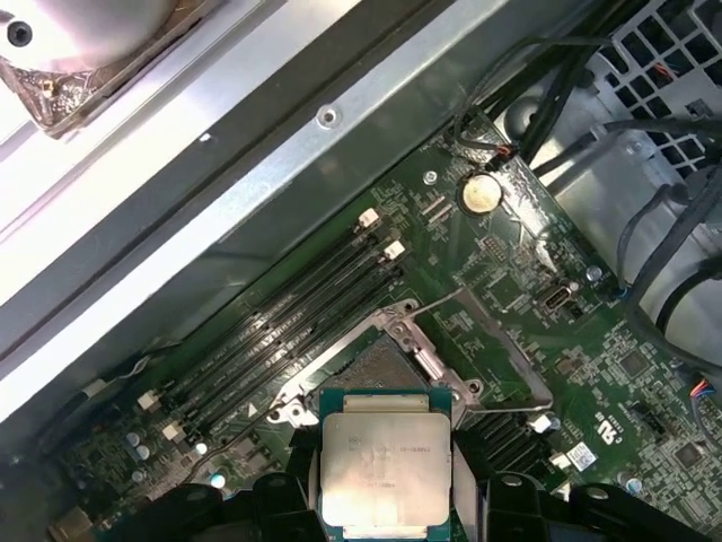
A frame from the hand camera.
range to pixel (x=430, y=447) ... 5.6 in
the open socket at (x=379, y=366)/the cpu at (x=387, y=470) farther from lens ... The open socket
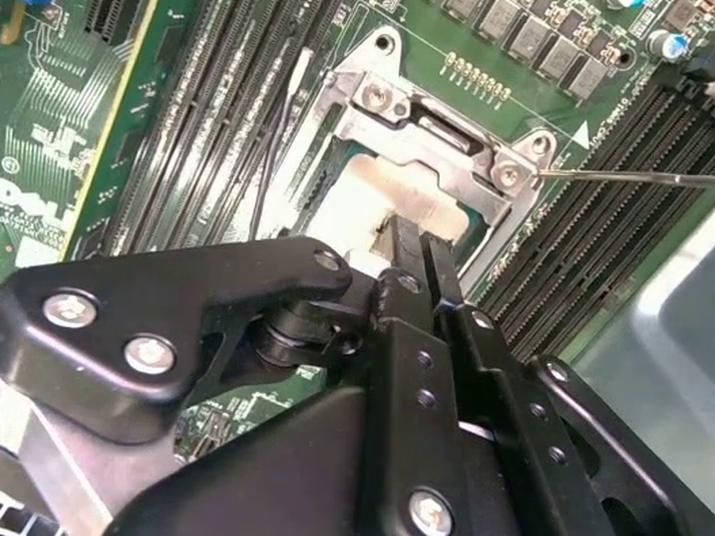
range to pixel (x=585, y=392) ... 4.5 in
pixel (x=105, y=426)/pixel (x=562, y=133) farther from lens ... Pixel (x=562, y=133)
